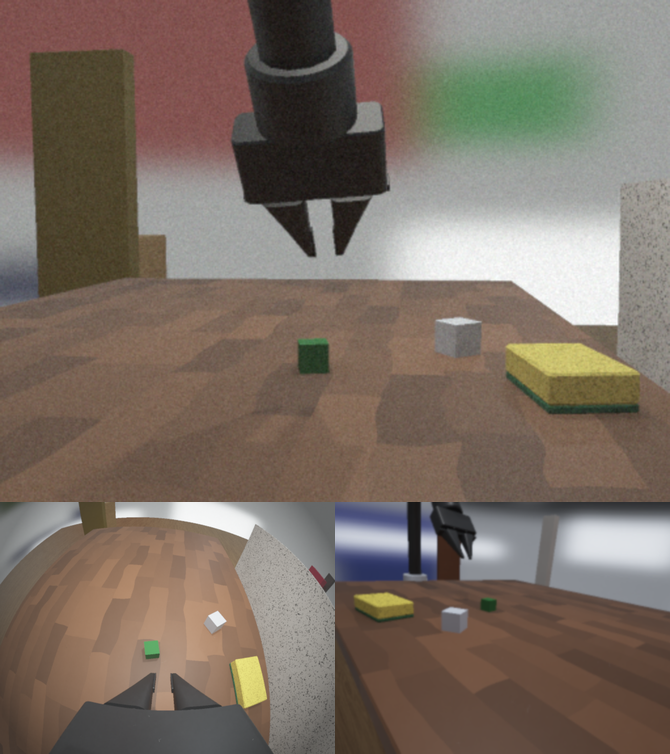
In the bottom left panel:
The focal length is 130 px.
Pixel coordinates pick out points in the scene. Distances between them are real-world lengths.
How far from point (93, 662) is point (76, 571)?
37.0cm

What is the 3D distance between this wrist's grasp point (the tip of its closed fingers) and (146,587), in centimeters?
28.4

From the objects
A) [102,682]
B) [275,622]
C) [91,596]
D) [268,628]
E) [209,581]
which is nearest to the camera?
[102,682]

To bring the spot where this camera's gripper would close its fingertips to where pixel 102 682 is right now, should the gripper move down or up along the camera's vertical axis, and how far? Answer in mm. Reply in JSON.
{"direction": "down", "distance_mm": 54}

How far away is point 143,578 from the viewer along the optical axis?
15.06 inches

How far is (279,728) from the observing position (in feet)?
0.931

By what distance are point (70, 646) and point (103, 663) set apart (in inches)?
3.97

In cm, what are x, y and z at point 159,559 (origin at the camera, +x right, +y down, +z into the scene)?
(-2.8, -25.2, 45.1)

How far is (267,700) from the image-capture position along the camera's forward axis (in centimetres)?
22.6

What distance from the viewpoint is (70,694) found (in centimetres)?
19.7

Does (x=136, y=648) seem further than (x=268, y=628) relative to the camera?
No

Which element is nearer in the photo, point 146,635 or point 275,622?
point 146,635

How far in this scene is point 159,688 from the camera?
0.763 feet

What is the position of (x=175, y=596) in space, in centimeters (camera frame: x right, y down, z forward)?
(2.1, -8.4, 35.5)

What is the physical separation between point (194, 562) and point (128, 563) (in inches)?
9.67

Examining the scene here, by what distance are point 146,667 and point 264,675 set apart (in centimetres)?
29.0

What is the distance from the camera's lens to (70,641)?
25.5cm

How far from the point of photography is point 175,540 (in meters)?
0.564

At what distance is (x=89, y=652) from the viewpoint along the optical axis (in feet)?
0.822

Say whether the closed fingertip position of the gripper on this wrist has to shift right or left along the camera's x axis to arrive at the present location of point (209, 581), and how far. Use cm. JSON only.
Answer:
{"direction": "right", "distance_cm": 14.2}

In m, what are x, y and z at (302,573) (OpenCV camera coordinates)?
(0.513, -0.206, 0.293)

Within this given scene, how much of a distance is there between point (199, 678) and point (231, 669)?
2.96 inches

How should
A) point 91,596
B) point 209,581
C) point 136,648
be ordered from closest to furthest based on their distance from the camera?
point 136,648 < point 91,596 < point 209,581

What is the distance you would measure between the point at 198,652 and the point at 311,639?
16.47 inches

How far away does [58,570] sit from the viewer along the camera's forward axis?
393mm

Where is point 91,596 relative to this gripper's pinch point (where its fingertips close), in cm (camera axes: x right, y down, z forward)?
(-21.0, -13.9, 18.9)
